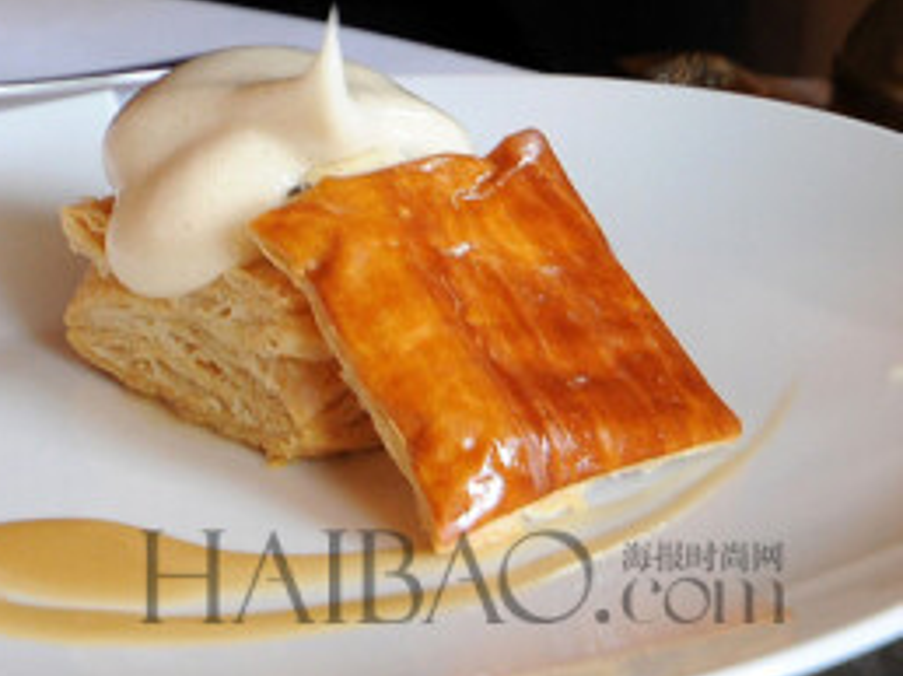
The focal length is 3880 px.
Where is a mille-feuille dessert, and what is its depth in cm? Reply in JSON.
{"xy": [421, 334], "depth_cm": 72.6}
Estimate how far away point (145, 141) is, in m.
0.782
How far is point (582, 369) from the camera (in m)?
0.727
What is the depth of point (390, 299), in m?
0.733
